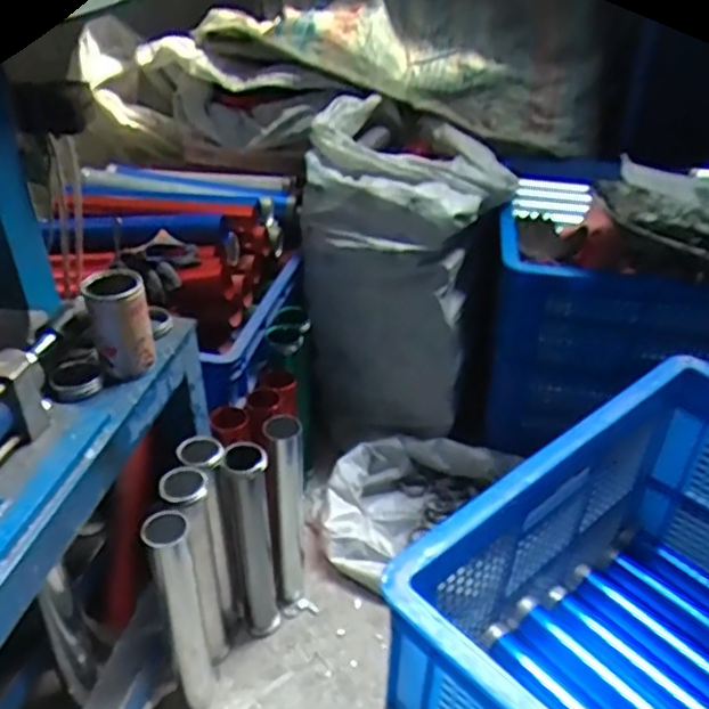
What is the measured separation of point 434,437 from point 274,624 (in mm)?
450

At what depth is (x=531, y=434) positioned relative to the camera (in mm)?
1248

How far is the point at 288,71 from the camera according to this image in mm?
1374

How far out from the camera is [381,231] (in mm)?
1151

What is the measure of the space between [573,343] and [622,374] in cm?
9.6

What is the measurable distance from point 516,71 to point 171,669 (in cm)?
130.5

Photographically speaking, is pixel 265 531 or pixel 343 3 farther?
pixel 343 3

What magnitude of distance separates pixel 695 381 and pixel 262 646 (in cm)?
73.4

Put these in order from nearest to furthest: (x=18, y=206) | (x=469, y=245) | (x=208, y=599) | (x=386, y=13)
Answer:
(x=18, y=206)
(x=208, y=599)
(x=469, y=245)
(x=386, y=13)

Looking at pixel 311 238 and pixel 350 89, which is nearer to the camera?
pixel 311 238

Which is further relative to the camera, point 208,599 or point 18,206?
point 208,599

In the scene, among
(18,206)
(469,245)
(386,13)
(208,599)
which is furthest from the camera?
(386,13)

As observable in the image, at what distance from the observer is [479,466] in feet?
4.037

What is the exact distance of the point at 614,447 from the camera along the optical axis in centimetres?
79.9

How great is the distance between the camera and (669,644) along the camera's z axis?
0.836 metres

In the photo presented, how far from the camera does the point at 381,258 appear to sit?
117.2 centimetres

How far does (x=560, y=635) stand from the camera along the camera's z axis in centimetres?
79.5

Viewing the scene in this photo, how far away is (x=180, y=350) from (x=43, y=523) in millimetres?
298

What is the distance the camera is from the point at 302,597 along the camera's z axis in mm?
1109

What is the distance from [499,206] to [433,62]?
462mm

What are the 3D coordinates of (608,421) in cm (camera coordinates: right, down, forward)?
(28.1, 7.4, 76.1)

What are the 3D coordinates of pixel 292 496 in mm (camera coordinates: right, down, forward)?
(-91, 208, 1005)

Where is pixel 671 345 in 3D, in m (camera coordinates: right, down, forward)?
(0.489, -0.013, 1.059)
